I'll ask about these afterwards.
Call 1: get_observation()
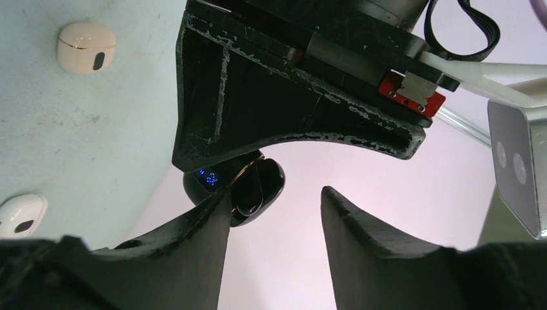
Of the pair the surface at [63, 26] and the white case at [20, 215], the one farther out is the white case at [20, 215].
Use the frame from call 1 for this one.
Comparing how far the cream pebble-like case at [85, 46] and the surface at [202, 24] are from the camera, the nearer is the surface at [202, 24].
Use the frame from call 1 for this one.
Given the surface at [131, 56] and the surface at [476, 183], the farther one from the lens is the surface at [476, 183].
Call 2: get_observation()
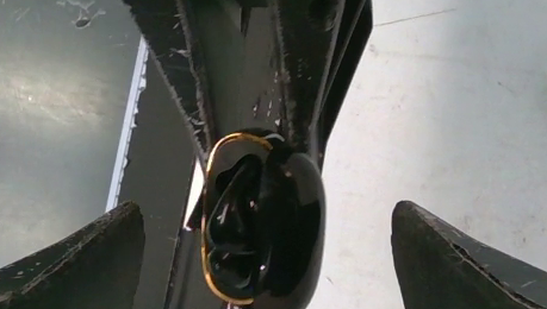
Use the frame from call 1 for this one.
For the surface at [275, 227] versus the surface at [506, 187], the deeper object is the surface at [275, 227].
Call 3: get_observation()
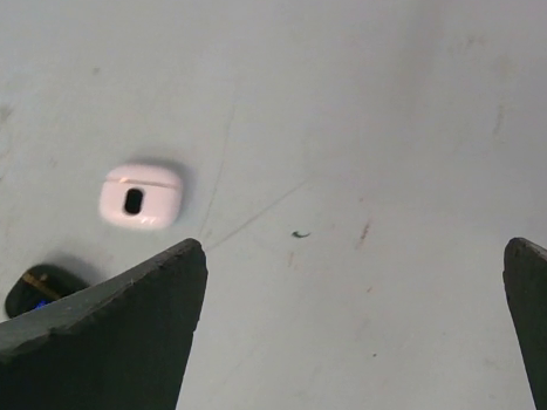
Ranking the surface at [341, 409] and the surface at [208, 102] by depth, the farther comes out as the surface at [208, 102].
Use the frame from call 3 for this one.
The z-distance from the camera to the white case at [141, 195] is thirty-six centimetres.
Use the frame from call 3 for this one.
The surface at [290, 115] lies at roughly thirty-nine centimetres from the camera.
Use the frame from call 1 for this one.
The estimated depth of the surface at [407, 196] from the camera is eighty-four centimetres.
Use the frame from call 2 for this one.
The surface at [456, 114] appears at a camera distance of thirty-five centimetres.
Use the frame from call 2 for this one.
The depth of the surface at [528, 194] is thirty-four centimetres.
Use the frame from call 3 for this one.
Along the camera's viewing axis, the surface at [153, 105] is forty centimetres out.
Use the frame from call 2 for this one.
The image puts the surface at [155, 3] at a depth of thirteen centimetres.
